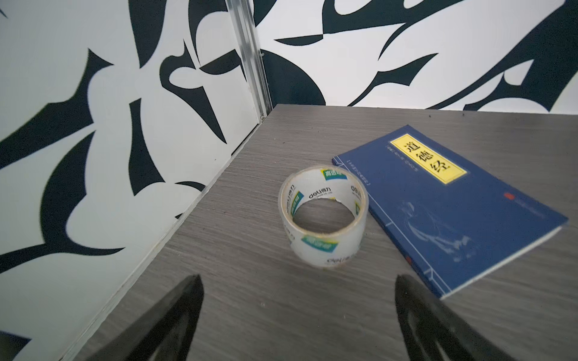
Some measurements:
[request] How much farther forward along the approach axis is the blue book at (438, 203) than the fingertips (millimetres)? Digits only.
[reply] 113
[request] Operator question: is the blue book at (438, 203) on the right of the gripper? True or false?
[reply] True.
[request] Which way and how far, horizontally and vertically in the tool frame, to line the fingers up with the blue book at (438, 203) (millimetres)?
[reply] 152 right and 35 down
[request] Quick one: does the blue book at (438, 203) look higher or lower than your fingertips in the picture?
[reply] Higher.
